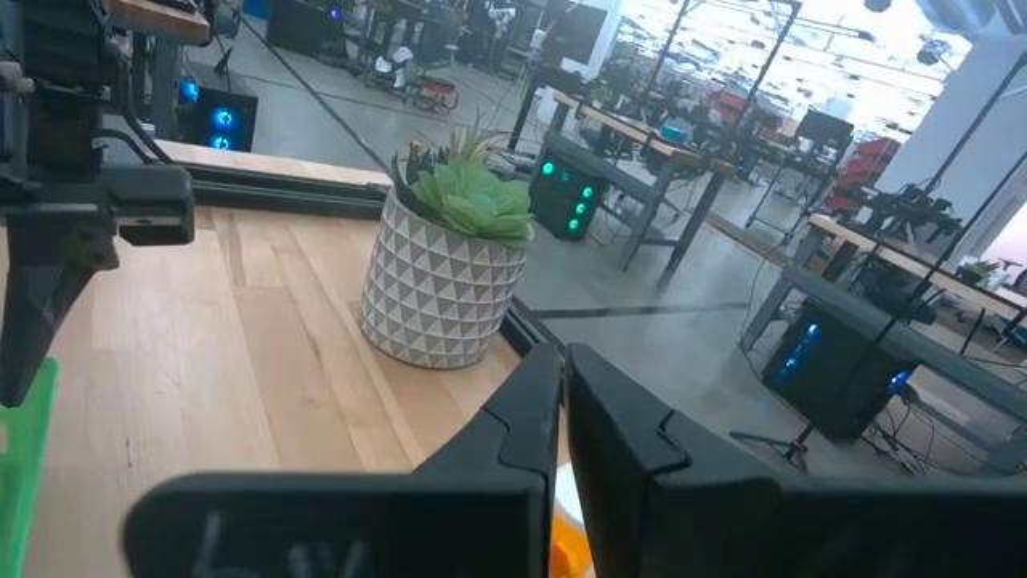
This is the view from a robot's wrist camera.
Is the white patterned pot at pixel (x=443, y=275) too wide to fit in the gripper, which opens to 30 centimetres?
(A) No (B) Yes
A
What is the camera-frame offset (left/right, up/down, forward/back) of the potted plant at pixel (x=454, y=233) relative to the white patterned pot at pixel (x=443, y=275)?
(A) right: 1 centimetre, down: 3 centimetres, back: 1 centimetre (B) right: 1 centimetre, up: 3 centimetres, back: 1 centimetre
B
